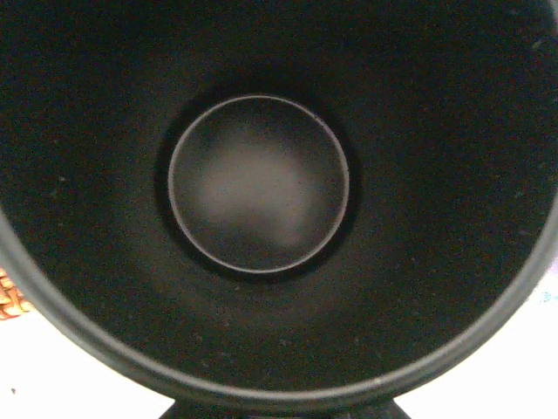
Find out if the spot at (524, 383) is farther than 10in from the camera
no
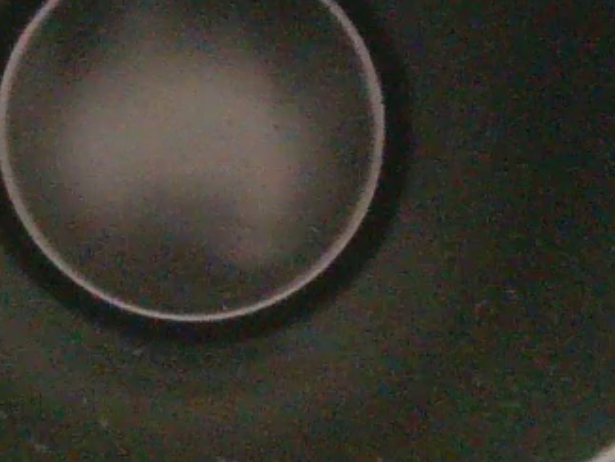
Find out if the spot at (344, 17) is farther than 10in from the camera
no
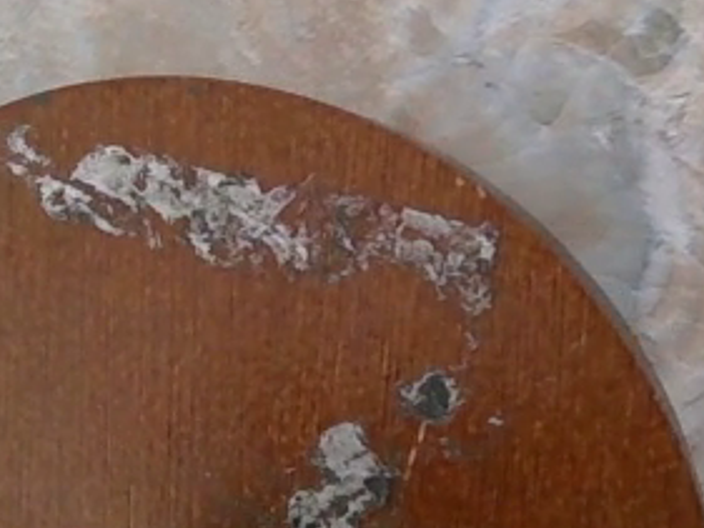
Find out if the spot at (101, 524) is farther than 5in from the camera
no
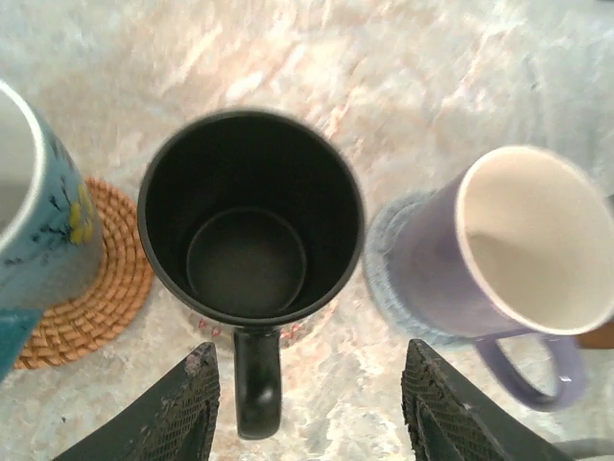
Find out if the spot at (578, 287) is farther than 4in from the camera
yes
